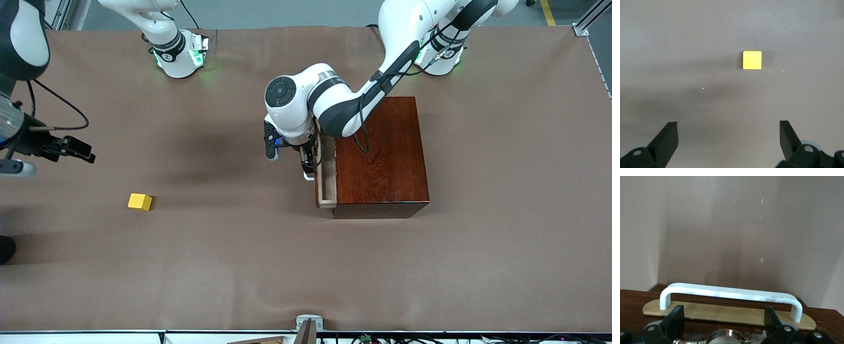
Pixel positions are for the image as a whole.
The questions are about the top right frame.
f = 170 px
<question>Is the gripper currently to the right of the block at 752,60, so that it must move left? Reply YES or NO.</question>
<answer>NO</answer>
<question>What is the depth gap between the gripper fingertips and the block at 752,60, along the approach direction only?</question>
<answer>approx. 12.3 in</answer>
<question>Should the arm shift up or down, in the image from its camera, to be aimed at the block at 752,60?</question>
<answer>up</answer>
